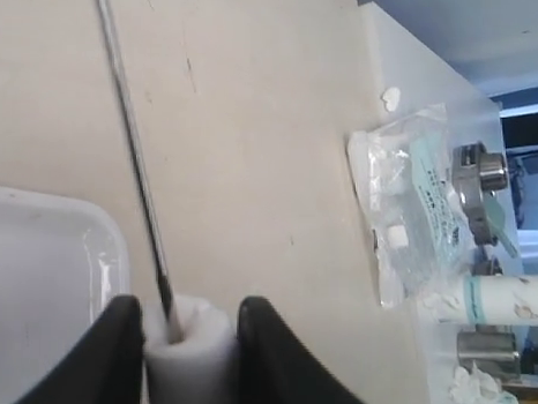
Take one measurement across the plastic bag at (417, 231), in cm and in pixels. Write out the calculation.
Actual size ≈ 22.0 cm
Edge pixels: (393, 122), (431, 291)
Apparent size = √((431 − 393)² + (291 − 122)²) = 173 px
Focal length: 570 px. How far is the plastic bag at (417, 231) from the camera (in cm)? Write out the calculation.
Depth = focal length × actual size / apparent size = 570 × 22.0 / 173 = 72.5 cm
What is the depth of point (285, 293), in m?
0.460
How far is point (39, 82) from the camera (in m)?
0.278
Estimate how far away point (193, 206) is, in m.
0.370
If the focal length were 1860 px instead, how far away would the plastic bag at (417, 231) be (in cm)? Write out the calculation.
Depth = focal length × actual size / apparent size = 1860 × 22.0 / 173 = 236.5 cm
